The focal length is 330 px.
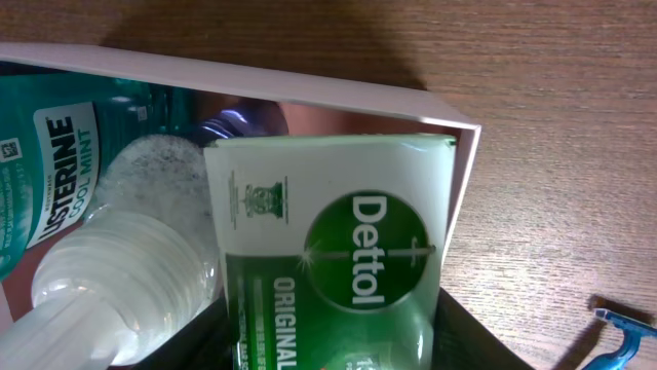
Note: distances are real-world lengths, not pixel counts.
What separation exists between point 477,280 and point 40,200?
0.232 meters

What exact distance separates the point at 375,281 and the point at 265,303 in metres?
0.024

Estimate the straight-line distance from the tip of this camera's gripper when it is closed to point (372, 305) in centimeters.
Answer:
2.5

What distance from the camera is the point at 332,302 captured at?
2.87 inches

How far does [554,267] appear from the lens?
0.210 metres

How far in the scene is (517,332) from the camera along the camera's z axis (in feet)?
0.755

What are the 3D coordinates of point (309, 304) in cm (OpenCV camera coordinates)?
(-0.3, 2.6, 7.3)

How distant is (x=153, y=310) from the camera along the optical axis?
93 millimetres

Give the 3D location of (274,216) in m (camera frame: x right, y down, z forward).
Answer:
(-0.011, 0.007, 0.069)

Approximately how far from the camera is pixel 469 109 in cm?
18.4

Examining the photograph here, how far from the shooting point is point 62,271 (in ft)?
0.286

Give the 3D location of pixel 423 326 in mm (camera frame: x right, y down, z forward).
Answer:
(22, 32, 74)

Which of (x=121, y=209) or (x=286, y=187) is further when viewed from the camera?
(x=121, y=209)

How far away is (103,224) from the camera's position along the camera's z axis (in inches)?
3.78

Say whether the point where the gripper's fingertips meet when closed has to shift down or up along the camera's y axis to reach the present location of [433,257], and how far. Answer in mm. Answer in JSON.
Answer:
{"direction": "up", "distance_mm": 19}

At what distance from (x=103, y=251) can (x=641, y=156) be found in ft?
0.828

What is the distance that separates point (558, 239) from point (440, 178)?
18.3 cm

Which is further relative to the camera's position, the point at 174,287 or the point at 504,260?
the point at 504,260

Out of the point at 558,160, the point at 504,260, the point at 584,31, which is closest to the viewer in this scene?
the point at 584,31

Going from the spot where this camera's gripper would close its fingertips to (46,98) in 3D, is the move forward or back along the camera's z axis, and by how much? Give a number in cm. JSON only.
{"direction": "forward", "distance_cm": 2.1}

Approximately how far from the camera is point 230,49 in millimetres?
183

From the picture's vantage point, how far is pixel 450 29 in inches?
6.71

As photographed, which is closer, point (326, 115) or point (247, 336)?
point (247, 336)

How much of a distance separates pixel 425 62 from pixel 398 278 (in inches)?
5.44

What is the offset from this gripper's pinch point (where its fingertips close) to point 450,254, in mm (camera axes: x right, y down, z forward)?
(81, 11, 120)

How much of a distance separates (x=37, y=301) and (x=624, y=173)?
0.265 meters

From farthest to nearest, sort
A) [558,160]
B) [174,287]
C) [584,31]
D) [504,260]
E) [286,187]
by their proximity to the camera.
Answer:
[504,260] → [558,160] → [584,31] → [174,287] → [286,187]
